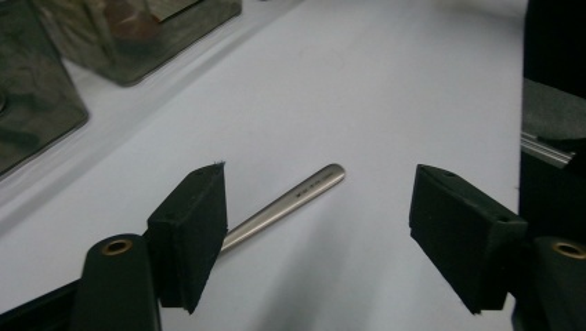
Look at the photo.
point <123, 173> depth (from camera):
17 cm
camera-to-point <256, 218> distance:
16 cm
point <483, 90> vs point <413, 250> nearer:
point <413, 250>
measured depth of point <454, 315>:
14 cm
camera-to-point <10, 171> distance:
16 cm
